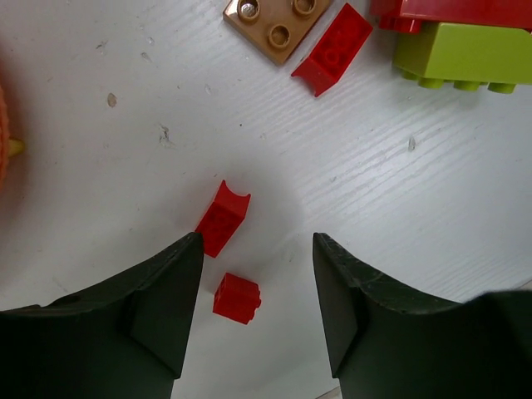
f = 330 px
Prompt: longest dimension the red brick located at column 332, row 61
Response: 35 millimeters.

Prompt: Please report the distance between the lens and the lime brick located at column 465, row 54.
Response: 121 millimeters.

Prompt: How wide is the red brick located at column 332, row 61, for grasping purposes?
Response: 16 millimeters.

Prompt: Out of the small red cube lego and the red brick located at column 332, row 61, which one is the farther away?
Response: The small red cube lego.

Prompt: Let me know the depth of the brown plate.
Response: 129 millimeters.

